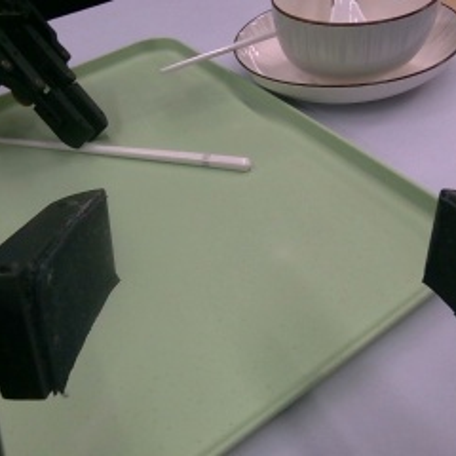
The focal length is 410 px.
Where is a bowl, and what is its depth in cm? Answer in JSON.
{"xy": [360, 44], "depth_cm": 26.0}
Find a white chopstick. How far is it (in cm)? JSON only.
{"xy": [211, 160], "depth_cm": 27.8}
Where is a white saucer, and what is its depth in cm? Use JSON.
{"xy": [278, 67], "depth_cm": 33.8}
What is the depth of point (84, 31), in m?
0.504
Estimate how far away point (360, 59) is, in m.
0.270
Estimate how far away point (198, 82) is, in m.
0.365
